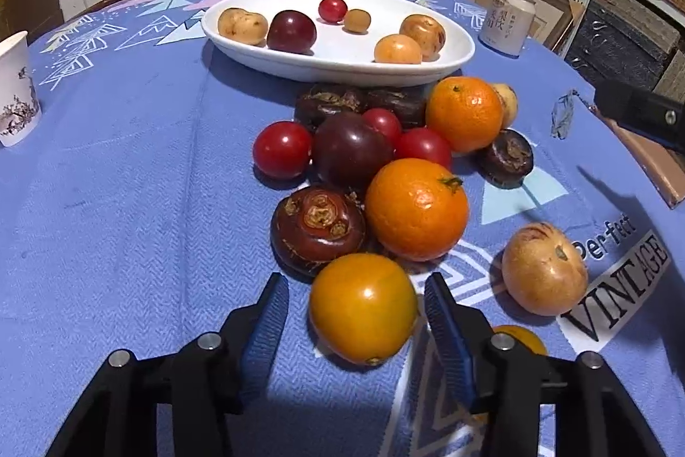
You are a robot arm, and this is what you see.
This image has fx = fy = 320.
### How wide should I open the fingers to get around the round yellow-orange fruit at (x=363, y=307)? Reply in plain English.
The estimated width of the round yellow-orange fruit at (x=363, y=307) is 38 millimetres.

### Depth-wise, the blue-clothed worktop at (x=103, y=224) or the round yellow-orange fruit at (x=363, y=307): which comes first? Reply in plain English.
In the depth comparison of the blue-clothed worktop at (x=103, y=224) and the round yellow-orange fruit at (x=363, y=307), the closer one is the round yellow-orange fruit.

